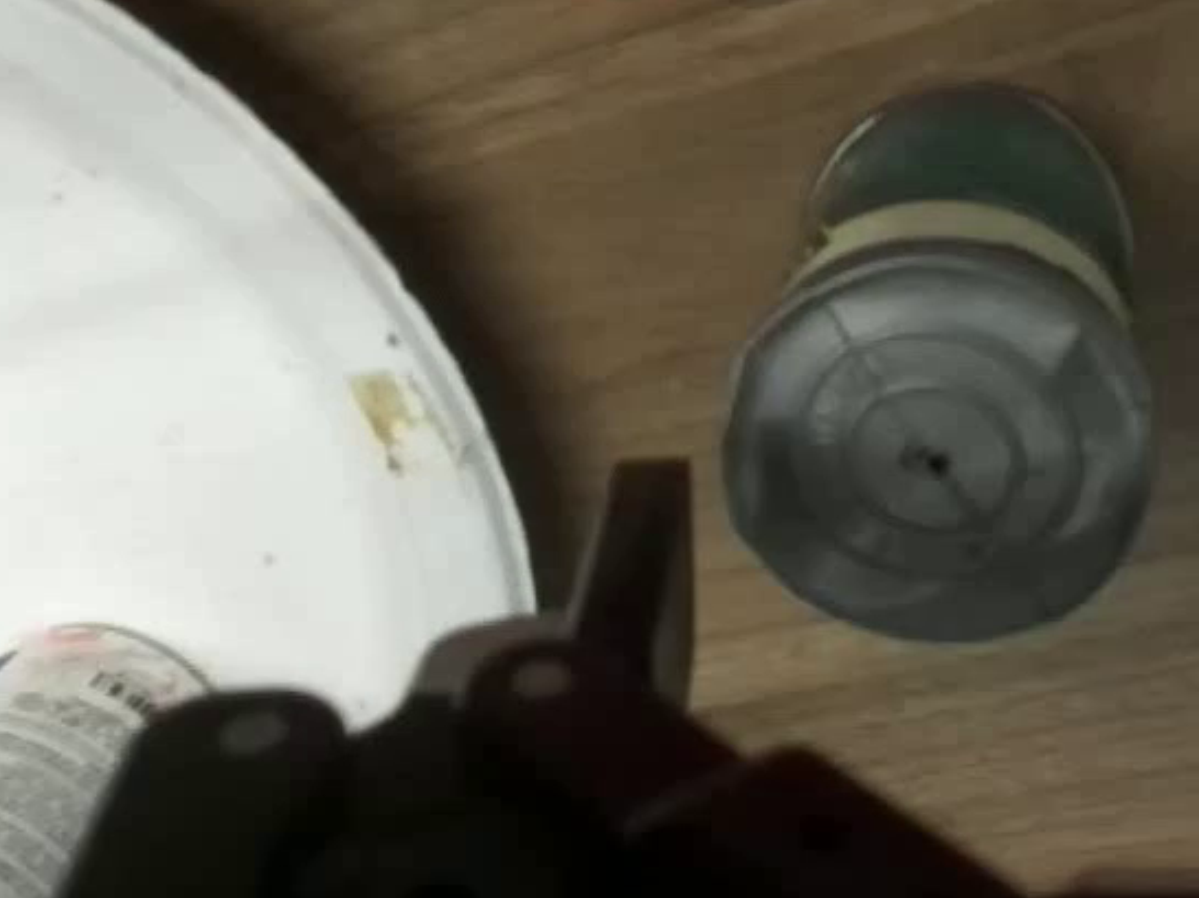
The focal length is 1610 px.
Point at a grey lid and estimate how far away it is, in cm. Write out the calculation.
Pixel: (938, 411)
Opposite edges: (725, 441), (1149, 441)
Size in pixels = 1149 - 725 = 424 px
Real size ≈ 4.3 cm
Distance = focal length · real size / size in pixels = 1610 · 4.3 / 424 = 16.3 cm
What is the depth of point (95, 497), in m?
0.26
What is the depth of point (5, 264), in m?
0.24
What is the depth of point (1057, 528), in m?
0.17
